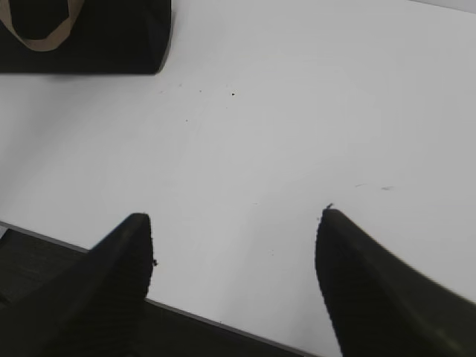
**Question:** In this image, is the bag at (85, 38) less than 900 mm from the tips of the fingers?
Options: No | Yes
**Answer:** Yes

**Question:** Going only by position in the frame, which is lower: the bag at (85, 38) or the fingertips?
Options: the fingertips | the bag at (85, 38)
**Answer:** the fingertips

